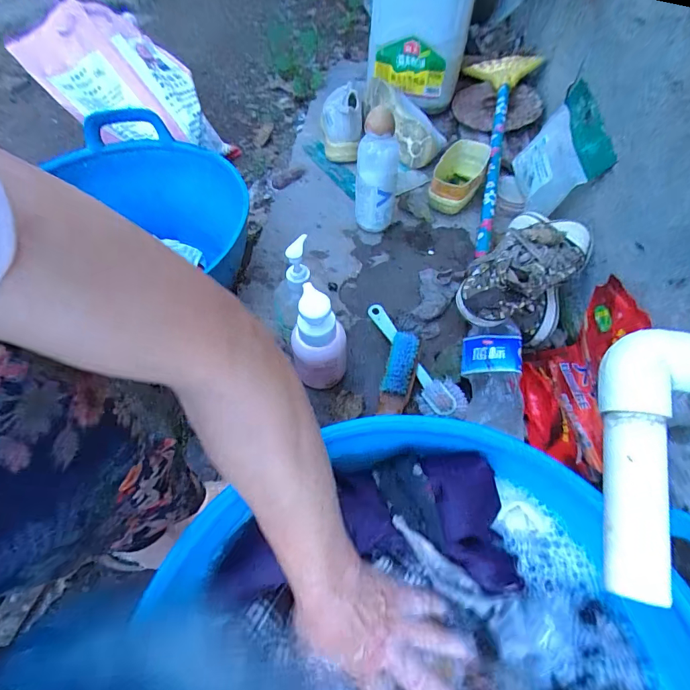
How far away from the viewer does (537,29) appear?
1.043 m

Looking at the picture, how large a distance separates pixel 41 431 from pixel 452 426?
27.9 centimetres

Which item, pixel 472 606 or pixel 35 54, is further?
pixel 35 54

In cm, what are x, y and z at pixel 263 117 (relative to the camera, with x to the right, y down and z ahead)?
(-21.7, -60.7, 107.4)

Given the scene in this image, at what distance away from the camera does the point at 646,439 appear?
18.7 centimetres

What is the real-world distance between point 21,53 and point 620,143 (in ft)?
3.362

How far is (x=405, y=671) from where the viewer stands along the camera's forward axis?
30.8cm

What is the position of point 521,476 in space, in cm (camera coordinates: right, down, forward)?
(15.4, 11.5, 35.0)

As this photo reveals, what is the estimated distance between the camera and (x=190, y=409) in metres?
0.217

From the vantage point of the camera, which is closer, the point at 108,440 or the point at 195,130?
the point at 108,440

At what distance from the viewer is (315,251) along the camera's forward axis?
69.8 cm

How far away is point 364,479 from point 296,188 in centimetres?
64.3

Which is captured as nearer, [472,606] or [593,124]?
[472,606]

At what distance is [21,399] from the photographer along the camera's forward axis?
0.488 feet

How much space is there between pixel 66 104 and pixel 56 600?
0.828m

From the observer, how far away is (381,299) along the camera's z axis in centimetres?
63.4

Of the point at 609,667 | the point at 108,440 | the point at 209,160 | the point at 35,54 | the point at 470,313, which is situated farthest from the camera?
the point at 35,54

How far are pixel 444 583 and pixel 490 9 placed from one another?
4.967 feet

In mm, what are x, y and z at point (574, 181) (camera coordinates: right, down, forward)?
(352, -251, 620)

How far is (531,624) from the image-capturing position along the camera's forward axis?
310 mm

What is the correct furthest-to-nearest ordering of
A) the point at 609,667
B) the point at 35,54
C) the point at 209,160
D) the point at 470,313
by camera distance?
the point at 35,54 > the point at 209,160 > the point at 470,313 > the point at 609,667

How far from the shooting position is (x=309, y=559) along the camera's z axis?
0.866 ft

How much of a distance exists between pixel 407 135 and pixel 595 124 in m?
0.330
